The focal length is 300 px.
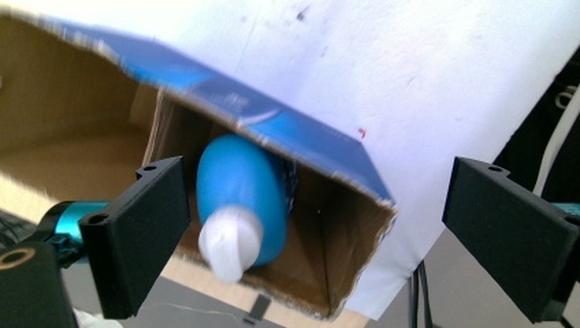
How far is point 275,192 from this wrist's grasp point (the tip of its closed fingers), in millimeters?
67

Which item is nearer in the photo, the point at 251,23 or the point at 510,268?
the point at 510,268

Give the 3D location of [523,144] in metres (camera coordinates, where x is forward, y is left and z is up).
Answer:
(0.322, -0.255, 0.022)

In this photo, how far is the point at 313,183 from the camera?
13.56 inches

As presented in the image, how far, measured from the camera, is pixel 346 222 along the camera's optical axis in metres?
0.248

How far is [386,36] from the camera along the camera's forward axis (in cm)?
29.5

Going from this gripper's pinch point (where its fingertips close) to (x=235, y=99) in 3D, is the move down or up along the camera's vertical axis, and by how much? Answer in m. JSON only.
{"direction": "up", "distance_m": 0.055}

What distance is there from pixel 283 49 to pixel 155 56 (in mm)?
132

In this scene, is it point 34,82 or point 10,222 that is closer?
point 34,82

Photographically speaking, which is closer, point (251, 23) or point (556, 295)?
point (556, 295)

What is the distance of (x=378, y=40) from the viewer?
0.297 m

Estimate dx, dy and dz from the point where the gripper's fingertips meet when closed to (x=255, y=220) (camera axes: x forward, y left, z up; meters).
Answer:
(0.046, 0.028, -0.023)

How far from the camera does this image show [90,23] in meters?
0.310

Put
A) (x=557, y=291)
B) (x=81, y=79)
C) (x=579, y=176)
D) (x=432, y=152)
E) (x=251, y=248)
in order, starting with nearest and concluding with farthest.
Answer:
(x=557, y=291) → (x=251, y=248) → (x=81, y=79) → (x=432, y=152) → (x=579, y=176)

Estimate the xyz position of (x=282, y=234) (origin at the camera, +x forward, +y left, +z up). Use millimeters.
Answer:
(181, 5, -43)

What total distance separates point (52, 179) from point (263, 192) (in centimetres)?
15.0

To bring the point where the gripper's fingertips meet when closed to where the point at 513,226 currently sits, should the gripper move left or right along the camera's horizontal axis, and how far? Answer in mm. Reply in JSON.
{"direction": "right", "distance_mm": 47}

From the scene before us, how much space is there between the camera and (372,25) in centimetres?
29.3

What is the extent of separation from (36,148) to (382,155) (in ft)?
1.026

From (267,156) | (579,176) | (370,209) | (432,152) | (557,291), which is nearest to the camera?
(557,291)

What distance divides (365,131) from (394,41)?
95mm

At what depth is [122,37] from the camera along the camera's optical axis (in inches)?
9.08

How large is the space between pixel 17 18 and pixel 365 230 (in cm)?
24.9

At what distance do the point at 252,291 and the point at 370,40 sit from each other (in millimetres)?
350

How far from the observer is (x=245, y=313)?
0.460 meters

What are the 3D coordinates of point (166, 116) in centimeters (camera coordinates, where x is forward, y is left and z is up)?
(17.5, 7.3, 2.8)

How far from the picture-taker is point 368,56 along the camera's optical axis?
0.991ft
